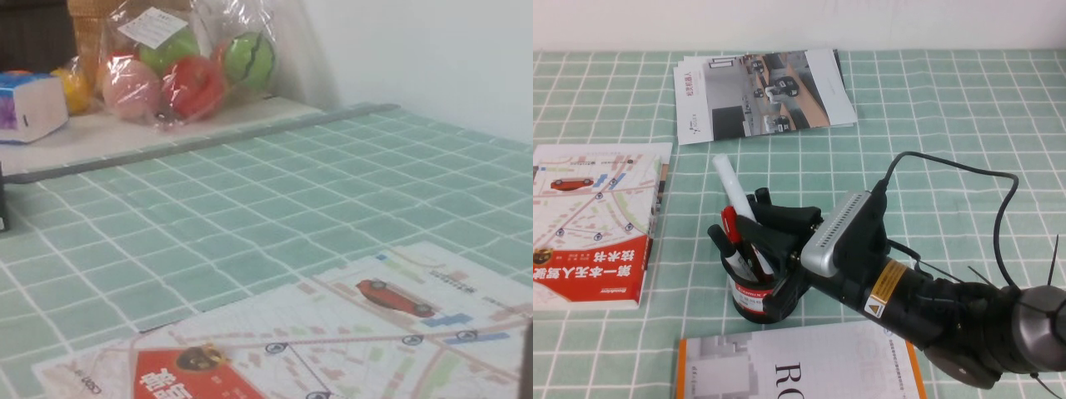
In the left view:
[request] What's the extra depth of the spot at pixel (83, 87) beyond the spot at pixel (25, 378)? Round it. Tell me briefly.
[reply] It's 26 inches deeper.
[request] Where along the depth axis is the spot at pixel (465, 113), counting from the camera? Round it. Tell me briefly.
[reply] I'd say 35 inches.
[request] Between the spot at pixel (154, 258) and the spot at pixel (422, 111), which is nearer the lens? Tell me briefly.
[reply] The spot at pixel (154, 258), it seems.
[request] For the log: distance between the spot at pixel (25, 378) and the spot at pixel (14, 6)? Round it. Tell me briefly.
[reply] ~59 inches
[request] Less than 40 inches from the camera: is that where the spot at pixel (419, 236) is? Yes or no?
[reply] Yes
